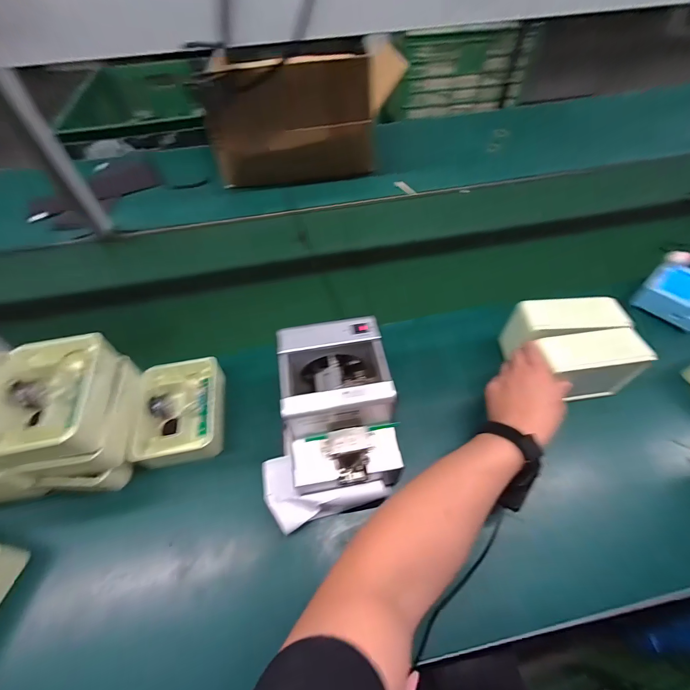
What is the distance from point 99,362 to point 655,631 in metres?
1.173

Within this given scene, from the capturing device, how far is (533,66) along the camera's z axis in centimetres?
162.7

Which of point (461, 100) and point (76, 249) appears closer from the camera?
point (76, 249)

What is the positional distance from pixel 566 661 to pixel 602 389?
776mm

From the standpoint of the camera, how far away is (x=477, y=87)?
1.559 meters

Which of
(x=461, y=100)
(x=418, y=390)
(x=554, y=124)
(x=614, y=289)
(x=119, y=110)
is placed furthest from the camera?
(x=461, y=100)

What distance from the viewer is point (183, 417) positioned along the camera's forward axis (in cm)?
47.5

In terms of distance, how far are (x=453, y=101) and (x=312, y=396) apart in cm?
186.8

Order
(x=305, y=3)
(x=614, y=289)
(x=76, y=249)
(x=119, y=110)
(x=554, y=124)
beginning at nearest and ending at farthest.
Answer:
(x=305, y=3), (x=614, y=289), (x=76, y=249), (x=119, y=110), (x=554, y=124)

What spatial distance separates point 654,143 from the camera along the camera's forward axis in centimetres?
102.1

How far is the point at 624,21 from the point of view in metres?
1.310

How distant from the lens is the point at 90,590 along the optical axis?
39.2 cm

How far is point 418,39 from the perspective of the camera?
148.2 centimetres

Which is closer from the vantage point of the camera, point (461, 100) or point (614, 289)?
point (614, 289)

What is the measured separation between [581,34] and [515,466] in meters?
1.991

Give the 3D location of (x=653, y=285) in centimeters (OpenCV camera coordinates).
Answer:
(53.7, -10.4, 58.0)

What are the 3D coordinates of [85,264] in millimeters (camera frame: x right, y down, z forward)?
(-595, -185, 765)

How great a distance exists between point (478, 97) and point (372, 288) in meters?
1.454

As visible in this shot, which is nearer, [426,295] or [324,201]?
[426,295]

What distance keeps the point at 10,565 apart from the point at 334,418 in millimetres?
423

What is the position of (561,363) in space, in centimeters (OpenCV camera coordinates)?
(33.7, 2.9, 51.8)

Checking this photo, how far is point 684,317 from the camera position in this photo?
0.550 meters

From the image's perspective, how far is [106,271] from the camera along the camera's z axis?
0.805 m
